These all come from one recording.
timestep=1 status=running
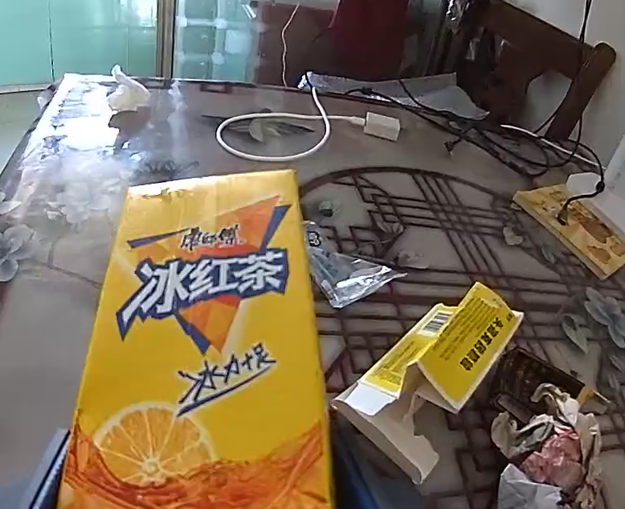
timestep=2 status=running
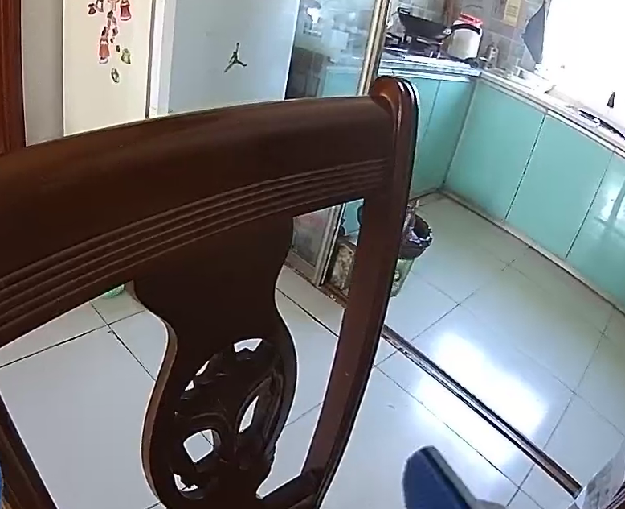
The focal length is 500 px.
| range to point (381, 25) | 132.8 cm. |
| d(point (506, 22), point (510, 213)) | 123.1 cm. |
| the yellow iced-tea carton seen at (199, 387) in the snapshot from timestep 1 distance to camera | 9.8 cm. |
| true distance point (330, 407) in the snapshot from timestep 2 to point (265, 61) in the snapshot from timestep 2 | 109.0 cm. |
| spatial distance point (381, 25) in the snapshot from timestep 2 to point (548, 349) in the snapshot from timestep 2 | 135.3 cm. |
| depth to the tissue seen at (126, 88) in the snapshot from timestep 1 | 53.5 cm. |
